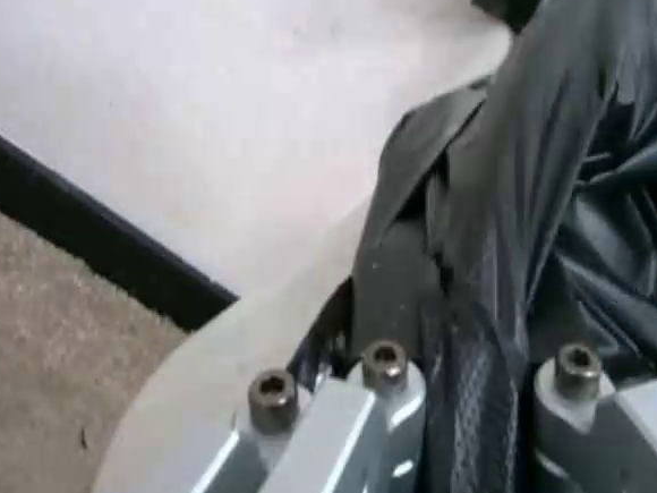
In this image, the point at 151,285 is behind the point at 62,363 by roughly 9 centimeters.
In this image, the point at 312,74 is behind the point at 418,245 by roughly 39 centimeters.
In this image, the point at 136,196 is behind the point at 477,410 by roughly 47 centimeters.
The camera is separated from the point at 314,151 by 54 centimeters.
In the real scene, the point at 136,196 and the point at 477,410 are separated by 51 centimeters, point to point.
Going straight from the point at 151,285 to the point at 312,74 covers 23 centimeters.
